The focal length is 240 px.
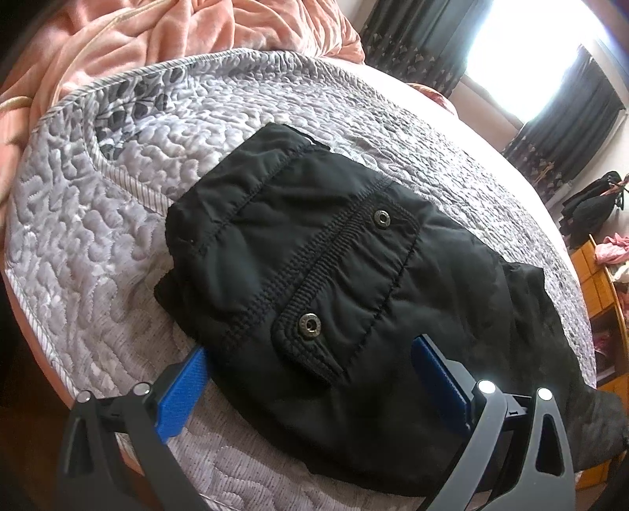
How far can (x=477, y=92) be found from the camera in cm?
179.1

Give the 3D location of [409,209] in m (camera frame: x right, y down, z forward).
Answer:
(0.068, -0.041, 0.159)

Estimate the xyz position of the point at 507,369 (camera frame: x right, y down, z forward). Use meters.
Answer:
(0.164, 0.086, 0.140)

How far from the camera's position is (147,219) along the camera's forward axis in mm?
152

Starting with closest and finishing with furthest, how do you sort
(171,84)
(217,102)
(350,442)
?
(350,442)
(171,84)
(217,102)

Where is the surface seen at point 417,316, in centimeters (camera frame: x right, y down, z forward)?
(6.1, 2.9, 13.1)

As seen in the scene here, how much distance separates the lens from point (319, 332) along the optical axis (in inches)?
4.43

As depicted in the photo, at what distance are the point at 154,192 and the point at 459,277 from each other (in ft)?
0.82

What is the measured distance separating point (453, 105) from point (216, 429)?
3341 millimetres

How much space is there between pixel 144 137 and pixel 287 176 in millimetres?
184

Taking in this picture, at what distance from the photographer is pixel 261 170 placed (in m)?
0.13

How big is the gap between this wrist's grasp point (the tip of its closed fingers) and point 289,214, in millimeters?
65

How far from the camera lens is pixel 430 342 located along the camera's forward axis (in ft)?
0.33

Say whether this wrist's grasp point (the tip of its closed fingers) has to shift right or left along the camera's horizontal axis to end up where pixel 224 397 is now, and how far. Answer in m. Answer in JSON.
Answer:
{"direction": "left", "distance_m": 0.049}

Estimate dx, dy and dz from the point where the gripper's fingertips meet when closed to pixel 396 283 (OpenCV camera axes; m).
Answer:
(0.049, -0.025, 0.004)

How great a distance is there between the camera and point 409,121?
1.441 feet

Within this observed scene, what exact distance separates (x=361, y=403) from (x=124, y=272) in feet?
0.54

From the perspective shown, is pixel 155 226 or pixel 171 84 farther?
pixel 171 84

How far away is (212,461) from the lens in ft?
0.29

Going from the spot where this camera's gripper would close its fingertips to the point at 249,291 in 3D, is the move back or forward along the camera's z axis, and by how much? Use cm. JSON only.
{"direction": "back", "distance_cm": 2.3}

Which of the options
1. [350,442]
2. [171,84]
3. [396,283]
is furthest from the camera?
[171,84]

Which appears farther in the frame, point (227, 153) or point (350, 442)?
point (227, 153)

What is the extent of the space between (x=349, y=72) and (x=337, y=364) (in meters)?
0.62

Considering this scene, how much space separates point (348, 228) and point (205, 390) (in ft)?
0.41

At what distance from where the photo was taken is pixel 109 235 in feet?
0.44

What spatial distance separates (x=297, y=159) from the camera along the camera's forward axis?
0.490ft
